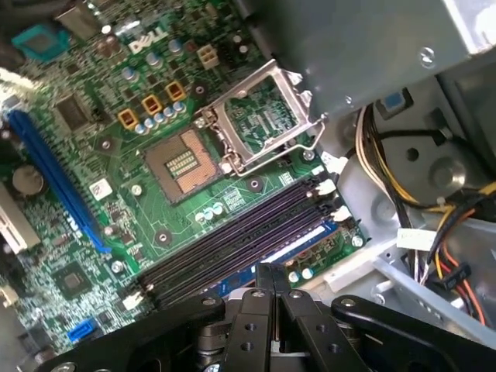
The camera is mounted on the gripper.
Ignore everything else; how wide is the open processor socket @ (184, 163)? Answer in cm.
3.9 cm

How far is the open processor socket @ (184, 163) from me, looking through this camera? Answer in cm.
21.3 cm

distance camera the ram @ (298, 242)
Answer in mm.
195 mm

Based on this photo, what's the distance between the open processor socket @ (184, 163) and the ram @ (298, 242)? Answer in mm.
94 mm

